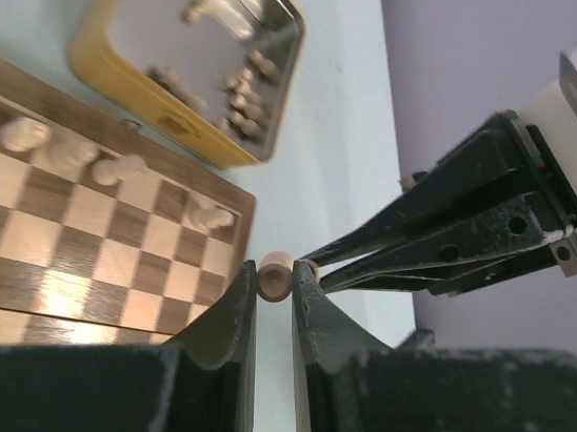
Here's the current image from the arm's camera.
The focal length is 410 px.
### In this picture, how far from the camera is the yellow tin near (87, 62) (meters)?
0.283 meters

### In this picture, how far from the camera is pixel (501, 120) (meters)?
0.183 meters

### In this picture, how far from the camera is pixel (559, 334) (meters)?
0.696 meters

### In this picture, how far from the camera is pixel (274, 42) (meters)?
0.456 meters

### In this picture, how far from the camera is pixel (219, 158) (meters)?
0.380 meters

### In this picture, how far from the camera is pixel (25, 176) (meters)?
0.251 meters

